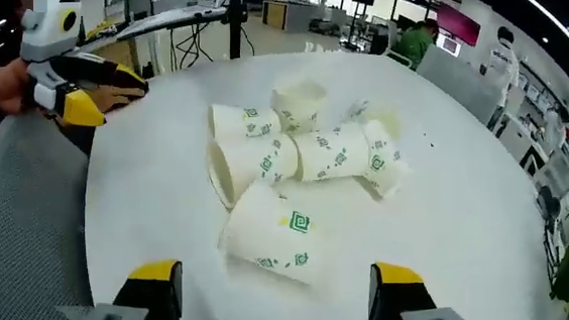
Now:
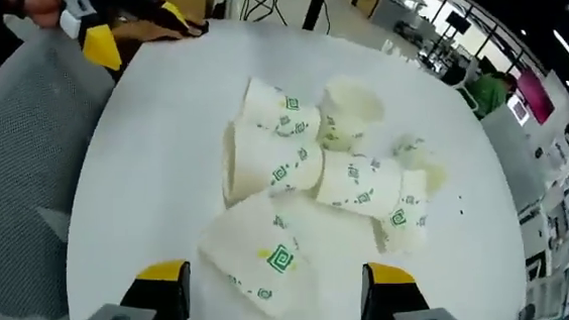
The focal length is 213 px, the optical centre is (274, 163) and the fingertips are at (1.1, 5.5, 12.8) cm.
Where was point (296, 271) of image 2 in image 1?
[316, 228]
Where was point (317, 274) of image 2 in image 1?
[332, 231]
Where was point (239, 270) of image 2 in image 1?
[270, 250]
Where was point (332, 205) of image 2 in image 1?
[318, 178]
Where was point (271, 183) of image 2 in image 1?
[262, 175]
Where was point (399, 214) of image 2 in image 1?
[376, 160]
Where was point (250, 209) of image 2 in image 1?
[257, 195]
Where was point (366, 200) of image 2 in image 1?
[344, 159]
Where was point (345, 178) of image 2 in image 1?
[318, 149]
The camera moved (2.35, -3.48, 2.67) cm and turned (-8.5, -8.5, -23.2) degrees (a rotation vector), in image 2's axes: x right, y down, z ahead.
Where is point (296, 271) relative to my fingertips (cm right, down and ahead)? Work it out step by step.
In image 1: (316, 228)
Lens distortion: too large to triangulate
Depth by eye ~ 13.9 cm
Right of the camera ~ 1.6 cm
Down from the camera ~ 7.8 cm
From the fingertips = (right, down, depth) - fingertips = (1.6, 7.8, 13.9) - (1.1, 5.5, 12.8) = (0.5, 2.3, 1.1) cm
Between the fingers? no
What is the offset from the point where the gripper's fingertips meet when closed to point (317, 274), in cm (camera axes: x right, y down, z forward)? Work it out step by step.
In image 1: (332, 231)
Lens distortion: too large to triangulate
Depth by eye ~ 19.3 cm
Right of the camera ~ 4.4 cm
Down from the camera ~ 11.3 cm
From the fingertips = (right, down, depth) - fingertips = (4.4, 11.3, 19.3) - (1.1, 5.5, 12.8) = (3.3, 5.8, 6.5) cm
Between the fingers? no
